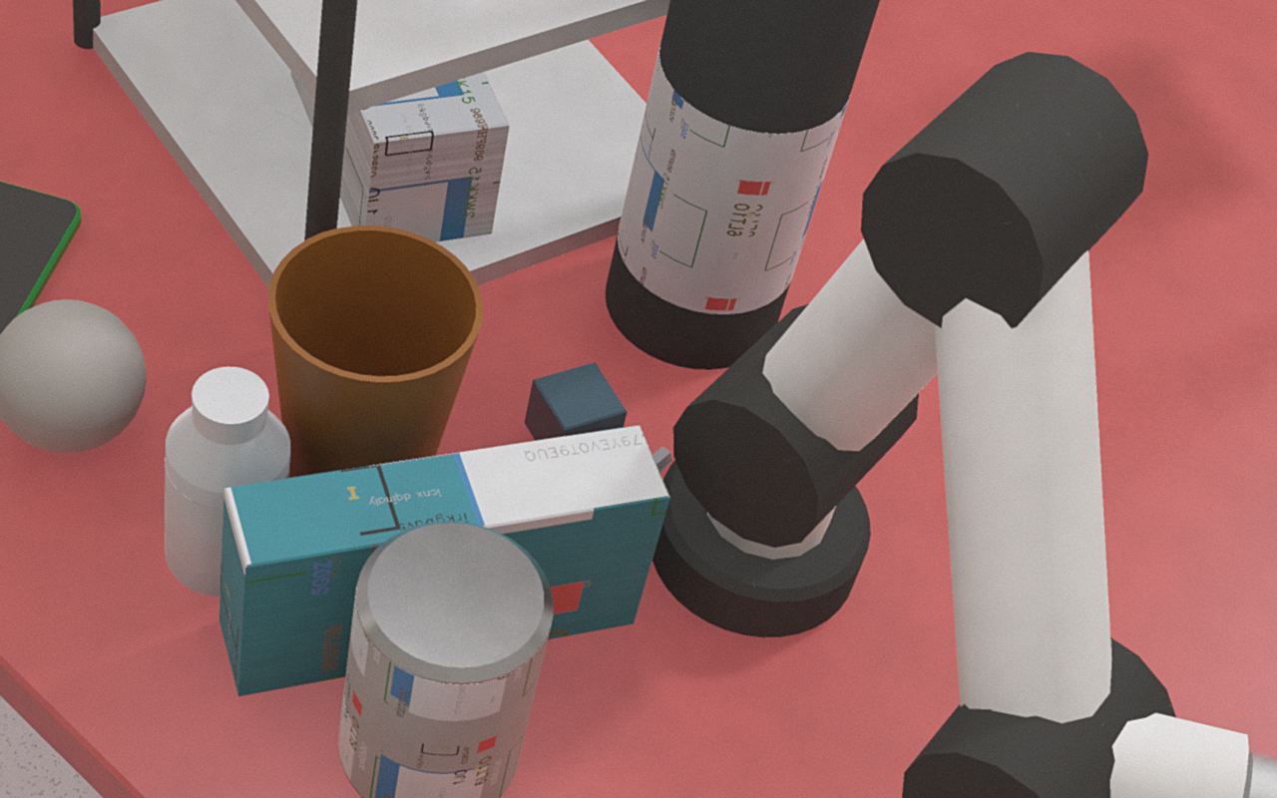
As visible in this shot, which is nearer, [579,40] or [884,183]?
[884,183]

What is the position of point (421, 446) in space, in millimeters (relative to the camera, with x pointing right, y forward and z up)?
(-92, 918, -20)

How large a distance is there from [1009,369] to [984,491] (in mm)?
45

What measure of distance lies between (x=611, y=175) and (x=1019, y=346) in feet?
1.310

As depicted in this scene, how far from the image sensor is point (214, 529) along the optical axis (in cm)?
88.4

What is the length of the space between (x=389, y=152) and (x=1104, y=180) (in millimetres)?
373

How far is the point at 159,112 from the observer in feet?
3.572

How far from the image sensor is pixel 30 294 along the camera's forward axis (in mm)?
1002

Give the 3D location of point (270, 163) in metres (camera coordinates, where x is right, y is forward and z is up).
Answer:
(-0.183, 1.078, 0.118)

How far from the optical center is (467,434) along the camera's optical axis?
100.2 cm

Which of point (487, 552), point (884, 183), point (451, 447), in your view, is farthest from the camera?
point (451, 447)

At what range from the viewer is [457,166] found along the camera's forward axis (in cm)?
102.5

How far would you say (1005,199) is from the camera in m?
0.725

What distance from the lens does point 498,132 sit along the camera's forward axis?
1018 millimetres

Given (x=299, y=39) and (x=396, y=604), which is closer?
(x=396, y=604)

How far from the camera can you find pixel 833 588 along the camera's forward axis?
0.938 meters

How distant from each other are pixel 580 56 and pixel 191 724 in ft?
1.507
